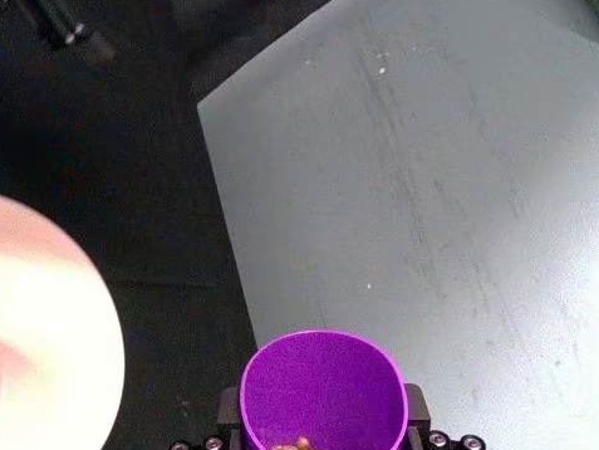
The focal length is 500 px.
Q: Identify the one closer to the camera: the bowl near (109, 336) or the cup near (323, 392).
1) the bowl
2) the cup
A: 2
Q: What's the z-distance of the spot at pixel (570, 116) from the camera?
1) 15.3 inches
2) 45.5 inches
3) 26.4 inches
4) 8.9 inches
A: 3
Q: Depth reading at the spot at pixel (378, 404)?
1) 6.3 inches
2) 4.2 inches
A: 1
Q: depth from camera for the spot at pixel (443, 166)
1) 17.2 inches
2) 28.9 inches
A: 2
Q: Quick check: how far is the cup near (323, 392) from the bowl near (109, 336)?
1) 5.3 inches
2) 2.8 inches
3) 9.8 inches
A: 1
